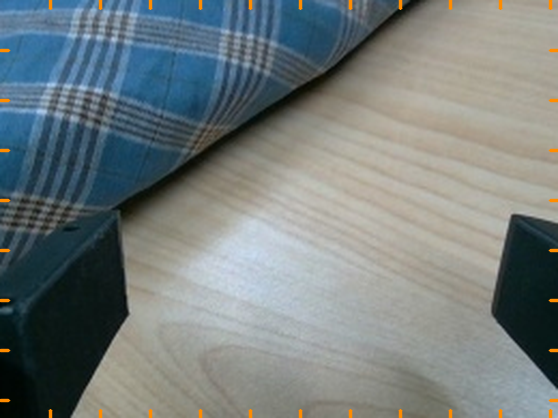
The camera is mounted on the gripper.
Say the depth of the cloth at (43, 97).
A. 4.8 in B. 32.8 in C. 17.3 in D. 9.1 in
A

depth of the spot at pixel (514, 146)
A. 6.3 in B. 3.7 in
A

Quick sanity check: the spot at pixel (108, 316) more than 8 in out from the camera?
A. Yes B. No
B

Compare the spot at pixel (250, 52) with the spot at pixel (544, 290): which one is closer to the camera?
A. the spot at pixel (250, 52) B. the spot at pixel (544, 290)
B

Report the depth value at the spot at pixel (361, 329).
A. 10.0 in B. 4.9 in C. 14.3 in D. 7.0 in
B

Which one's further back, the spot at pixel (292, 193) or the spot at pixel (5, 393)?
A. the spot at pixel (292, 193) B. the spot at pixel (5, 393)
A

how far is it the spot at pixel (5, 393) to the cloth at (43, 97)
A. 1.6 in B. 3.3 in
B

